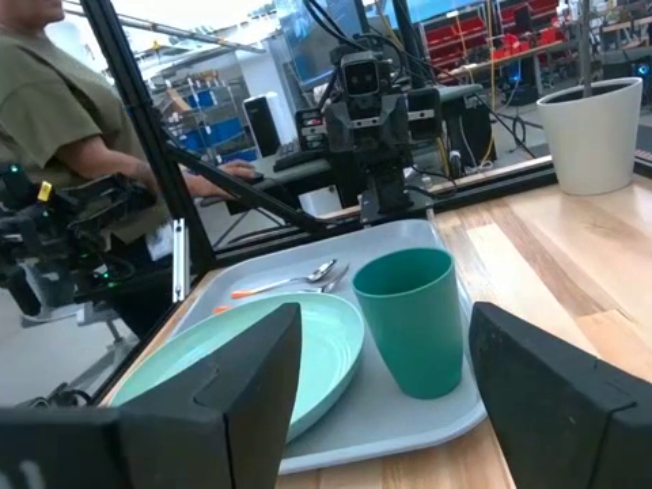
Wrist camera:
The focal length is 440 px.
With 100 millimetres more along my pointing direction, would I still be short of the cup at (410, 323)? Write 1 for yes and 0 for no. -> 1
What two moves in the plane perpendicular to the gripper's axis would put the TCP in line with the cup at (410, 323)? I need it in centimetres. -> It's 3.6 centimetres to the right and 10.3 centimetres down in the gripper's frame.
